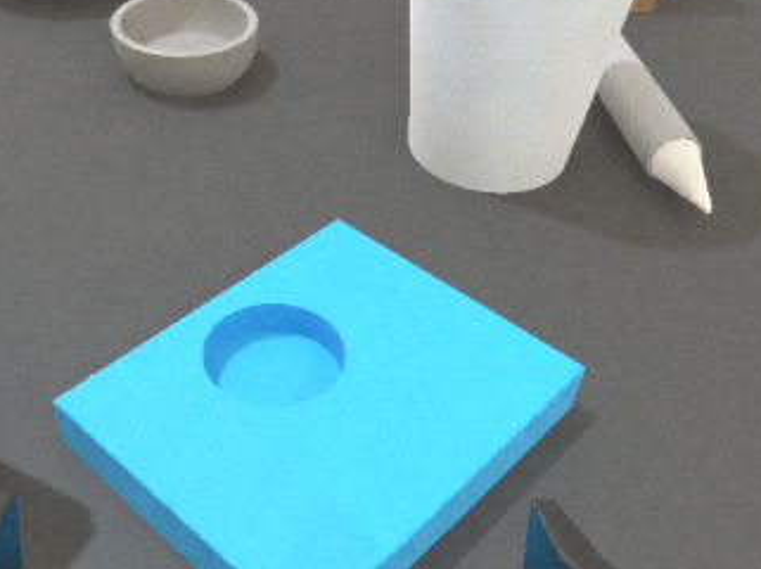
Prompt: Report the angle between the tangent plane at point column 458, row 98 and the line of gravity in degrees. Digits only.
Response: 6

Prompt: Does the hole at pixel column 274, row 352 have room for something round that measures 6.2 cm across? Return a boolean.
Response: False

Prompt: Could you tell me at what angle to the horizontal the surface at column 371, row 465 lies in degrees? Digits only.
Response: 0

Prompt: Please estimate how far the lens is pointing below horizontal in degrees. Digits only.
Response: 41

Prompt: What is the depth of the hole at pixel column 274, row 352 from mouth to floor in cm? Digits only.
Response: 1.0

